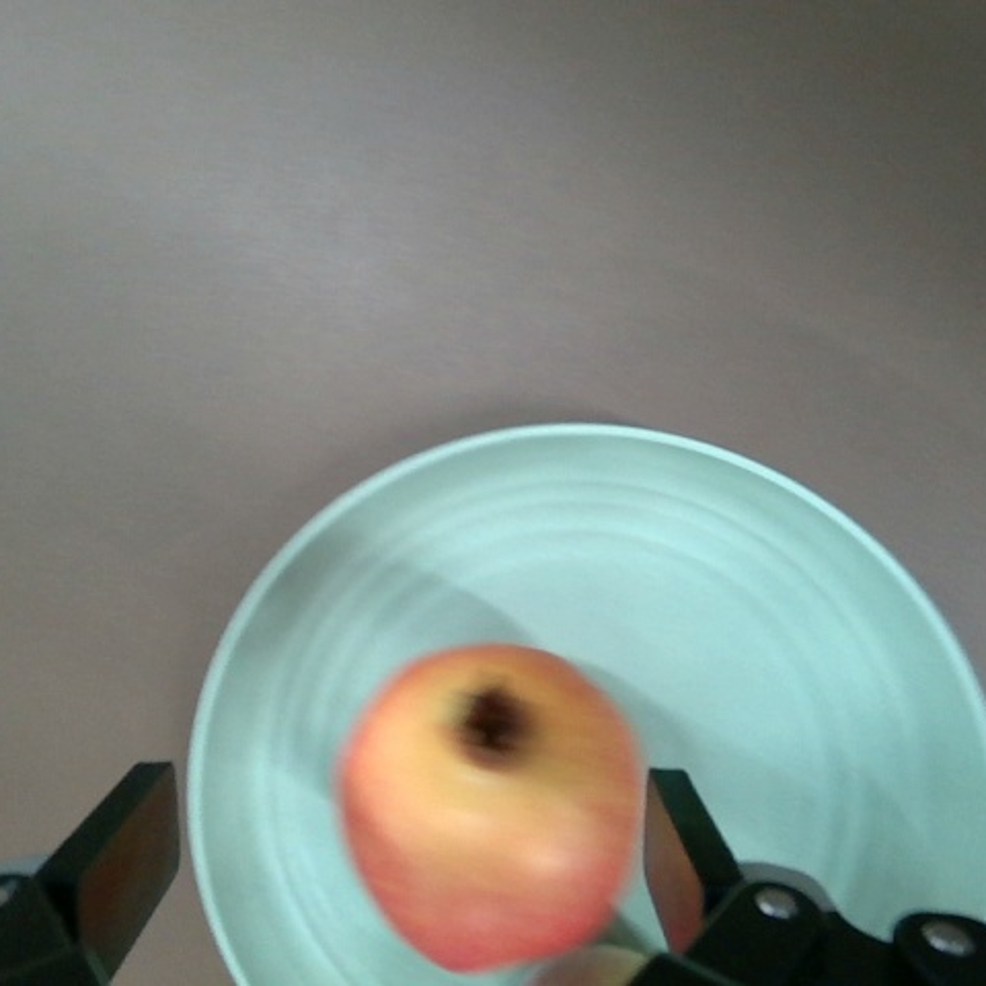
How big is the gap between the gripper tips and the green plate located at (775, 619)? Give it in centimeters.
12.3 centimetres
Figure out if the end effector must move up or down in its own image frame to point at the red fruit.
Down
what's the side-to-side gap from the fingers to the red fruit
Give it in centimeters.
1.7 centimetres right
